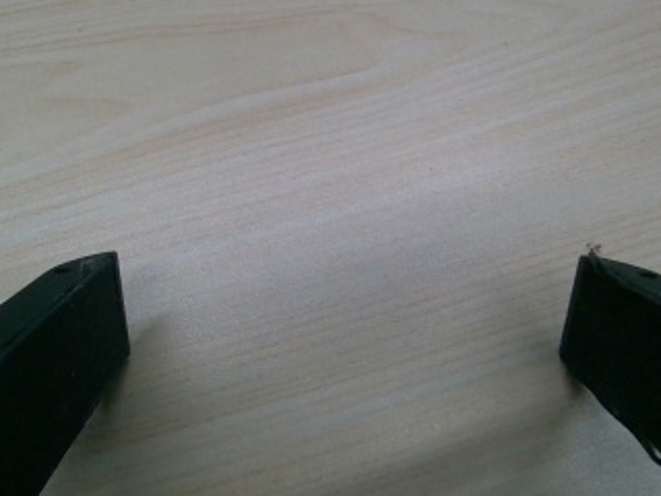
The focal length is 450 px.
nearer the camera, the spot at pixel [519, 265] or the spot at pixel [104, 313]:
the spot at pixel [104, 313]
